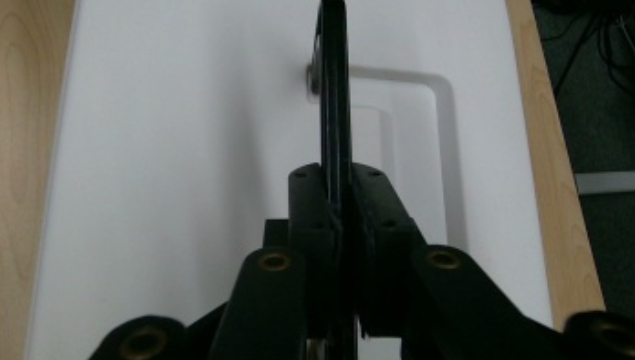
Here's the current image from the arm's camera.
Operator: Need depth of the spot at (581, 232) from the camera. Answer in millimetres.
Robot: I'd estimate 401 mm.
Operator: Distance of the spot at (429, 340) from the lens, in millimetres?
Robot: Approximately 66 mm.
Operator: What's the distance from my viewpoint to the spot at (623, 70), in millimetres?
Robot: Depth: 1448 mm.
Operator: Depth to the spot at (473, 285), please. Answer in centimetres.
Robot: It's 6.5 cm away.
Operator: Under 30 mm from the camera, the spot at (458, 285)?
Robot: No.
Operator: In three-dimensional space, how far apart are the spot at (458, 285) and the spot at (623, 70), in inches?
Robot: It comes to 70.7 in.
